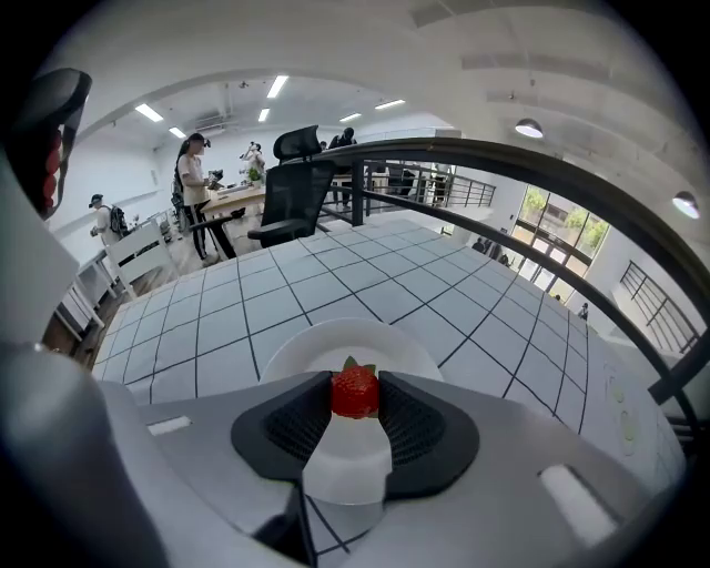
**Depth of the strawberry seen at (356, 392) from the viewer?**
9.2cm

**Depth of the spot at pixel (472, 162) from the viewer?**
33.2cm

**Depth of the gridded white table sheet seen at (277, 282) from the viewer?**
24.4cm

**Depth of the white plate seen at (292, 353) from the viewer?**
14.2cm

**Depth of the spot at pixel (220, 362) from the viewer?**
14.0cm

